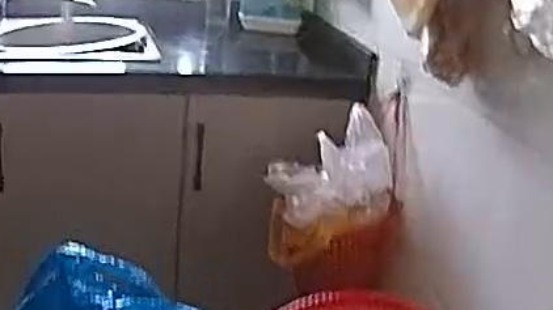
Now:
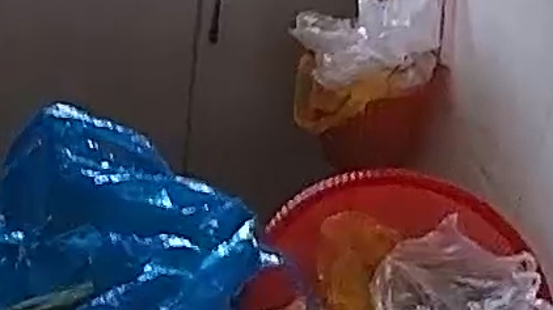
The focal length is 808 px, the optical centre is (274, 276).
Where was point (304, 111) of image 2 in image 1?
[278, 248]
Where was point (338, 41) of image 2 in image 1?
[305, 185]
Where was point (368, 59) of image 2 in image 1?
[331, 199]
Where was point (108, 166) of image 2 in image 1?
[112, 295]
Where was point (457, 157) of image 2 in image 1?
[412, 281]
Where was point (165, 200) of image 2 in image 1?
out of view
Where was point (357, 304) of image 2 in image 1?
out of view
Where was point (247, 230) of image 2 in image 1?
out of view
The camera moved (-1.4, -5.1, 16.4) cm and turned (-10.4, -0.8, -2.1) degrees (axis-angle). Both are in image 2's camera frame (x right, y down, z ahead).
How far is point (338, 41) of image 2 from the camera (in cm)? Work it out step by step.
Same point in image 1: (305, 185)
Lens distortion: too large to triangulate
Estimated depth ≈ 110.5 cm
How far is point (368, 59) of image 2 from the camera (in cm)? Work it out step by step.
Same point in image 1: (331, 199)
Lens distortion: too large to triangulate
Estimated depth ≈ 108.9 cm
